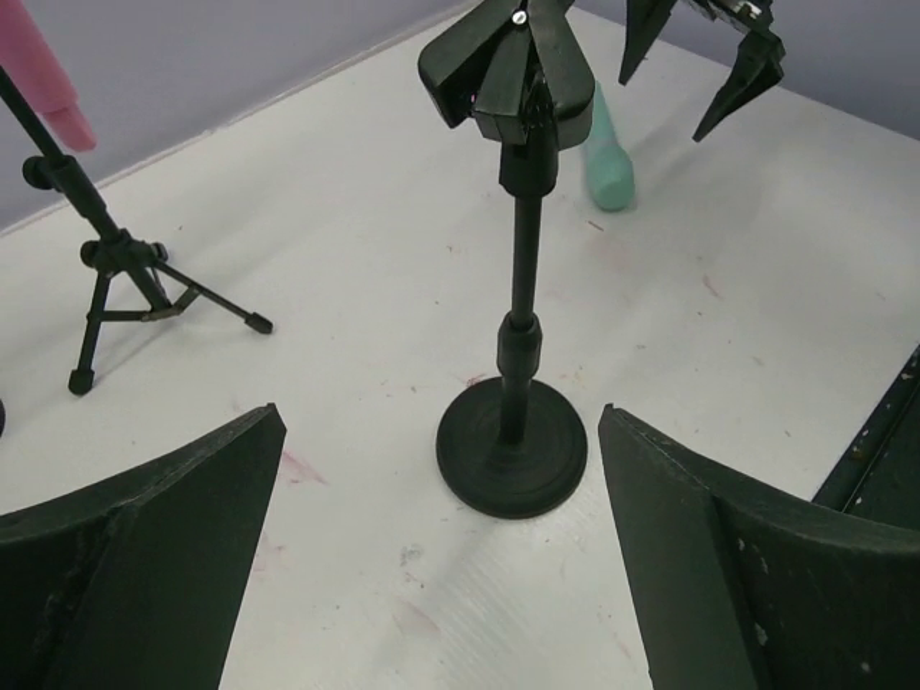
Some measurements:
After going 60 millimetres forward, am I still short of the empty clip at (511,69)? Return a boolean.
True
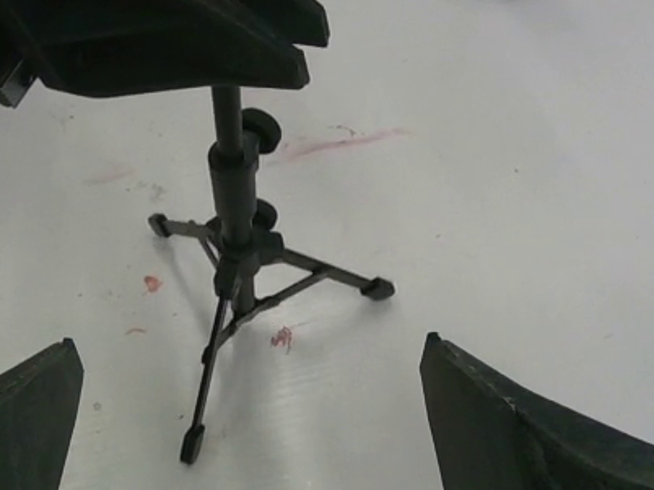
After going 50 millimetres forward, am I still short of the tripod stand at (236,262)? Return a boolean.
True
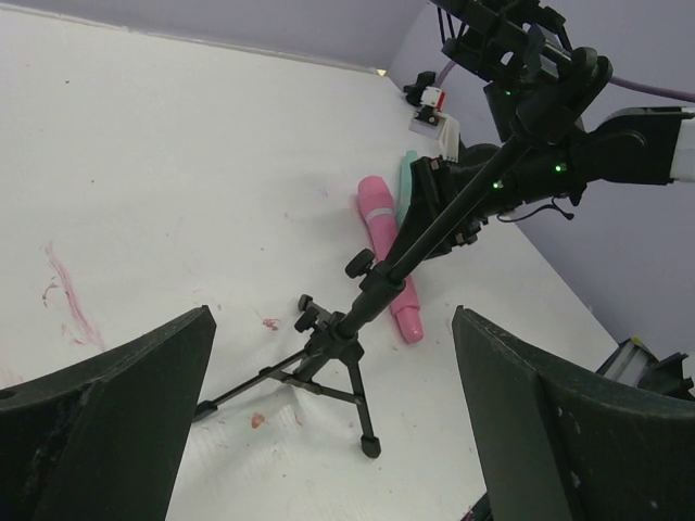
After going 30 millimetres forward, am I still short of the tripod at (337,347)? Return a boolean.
True
